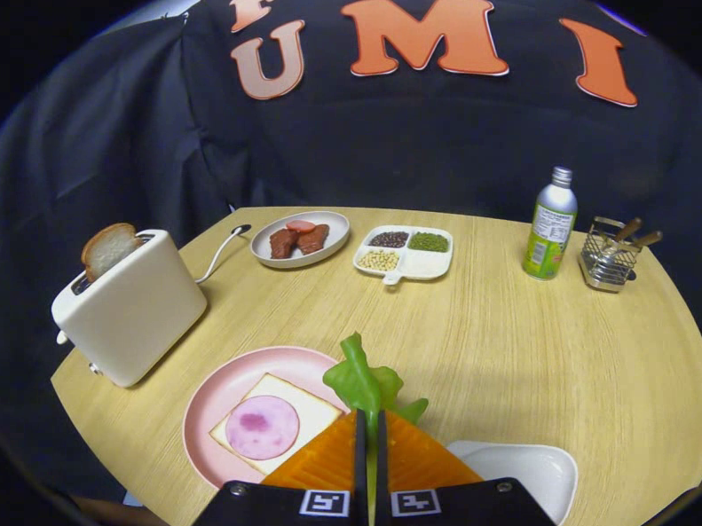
Pick the nearer of the pink plate @ column 214, row 390 and the bread @ column 311, row 408.

the bread

Would you say the white tray @ column 533, row 466 or the bottle @ column 550, row 223 is farther from the camera?

the bottle

Where along the depth axis is the toaster @ column 130, row 315, counting from the camera? Answer in m. Roughly is fine.

about 0.30 meters

depth of the table @ column 551, row 364
Answer in m. Roughly is fine.

about 0.26 meters

Give the 3D distance separating the white tray @ column 533, row 466 and the table @ column 551, row 364. Answer in m. Roughly is fine.

about 0.15 meters

How far is the toaster @ column 130, row 315 to the bread @ column 311, row 408? Answer in m. Roughly is fine.

about 0.28 meters

Determine whether point column 305, row 431 is positioned at a distance of less than 0.13 meters from the camera.

nope

Tell me the distance from the viewpoint to point column 492, row 136. Answer in m. Roughly is fine.

about 0.55 meters

